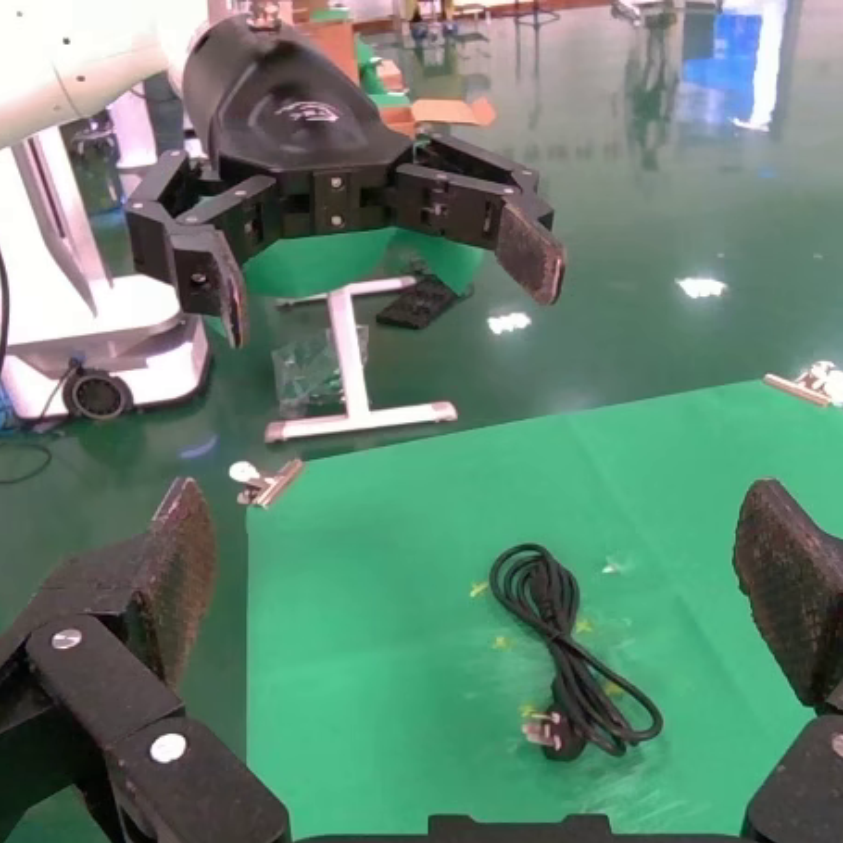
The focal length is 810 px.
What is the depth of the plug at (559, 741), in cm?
49.1
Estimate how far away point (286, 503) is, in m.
0.727
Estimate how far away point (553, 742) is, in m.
0.499
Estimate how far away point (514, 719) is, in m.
0.525
